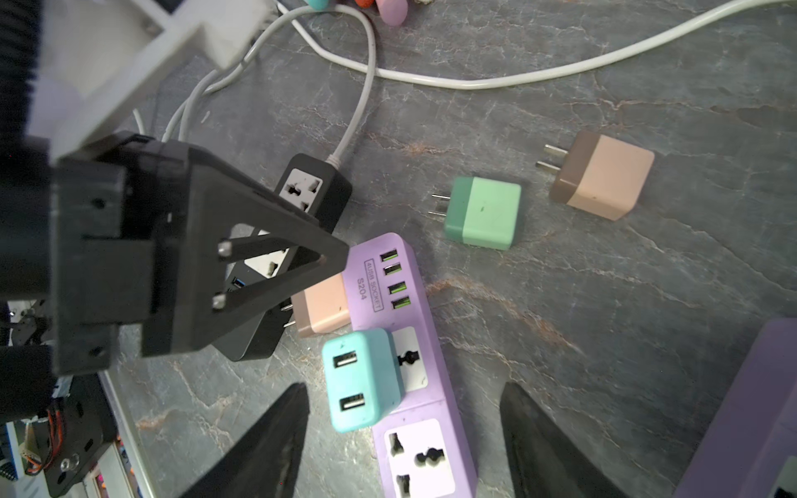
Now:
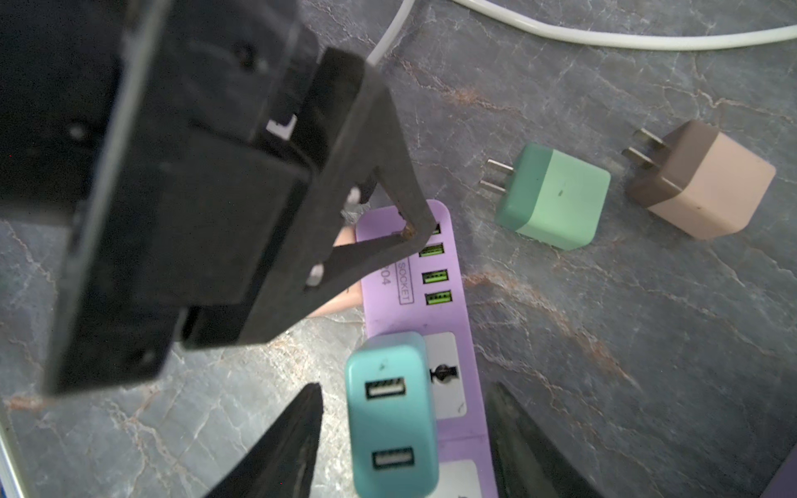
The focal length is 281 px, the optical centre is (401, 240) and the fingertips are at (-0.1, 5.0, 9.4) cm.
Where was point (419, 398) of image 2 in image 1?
[365, 362]
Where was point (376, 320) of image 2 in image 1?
[359, 326]
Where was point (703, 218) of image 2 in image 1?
[603, 204]
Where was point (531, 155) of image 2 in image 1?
[457, 184]
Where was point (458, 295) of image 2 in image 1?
[414, 298]
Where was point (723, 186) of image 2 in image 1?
[611, 176]
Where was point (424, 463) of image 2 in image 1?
[370, 403]
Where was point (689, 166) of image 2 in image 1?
[580, 166]
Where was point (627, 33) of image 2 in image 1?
[535, 69]
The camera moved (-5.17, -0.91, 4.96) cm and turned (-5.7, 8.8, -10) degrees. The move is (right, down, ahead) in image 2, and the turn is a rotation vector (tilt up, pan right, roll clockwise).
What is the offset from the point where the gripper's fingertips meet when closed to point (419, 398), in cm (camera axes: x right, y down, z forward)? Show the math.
In image 1: (365, 362)
Lens distortion: small
With the camera's turn undone = (365, 362) rotated by (5.7, -8.8, 10) degrees = (304, 322)
Disparity in x = 304 - 419 = -115 px
Pixels from centre = 304 - 401 = -97 px
Depth = (focal length · move right - pixels from centre · move ahead) / disparity = (281 · (-5.17) - (-97) · 4.96) / (-115) = (-1452.77 - (-481.12)) / (-115) = -971.65 / (-115) = 8.4 cm
Right of the camera ≈ 0.5 cm
Down from the camera ≈ 4.4 cm
From the fingertips = (right, down, depth) - fingertips = (0.5, 4.4, 8.4) - (-0.1, 5.0, 9.4) = (0.6, -0.6, -1.0) cm
Is that point where the fingertips would close? yes
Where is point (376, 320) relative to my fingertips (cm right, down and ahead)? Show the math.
In image 1: (359, 326)
Lens distortion: small
With the camera's turn undone = (359, 326) rotated by (5.7, -8.8, 10) degrees = (303, 287)
Disparity in x = 303 - 376 = -73 px
Pixels from centre = 303 - 401 = -98 px
Depth = (focal length · move right - pixels from centre · move ahead) / disparity = (281 · (-5.17) - (-98) · 4.96) / (-73) = (-1452.77 - (-486.08)) / (-73) = -966.69 / (-73) = 13.2 cm
Right of the camera ≈ -1.2 cm
Down from the camera ≈ 3.5 cm
From the fingertips = (right, down, depth) - fingertips = (-1.2, 3.5, 13.2) - (-0.1, 5.0, 9.4) = (-1.1, -1.5, 3.8) cm
Is that point where the fingertips would close? no
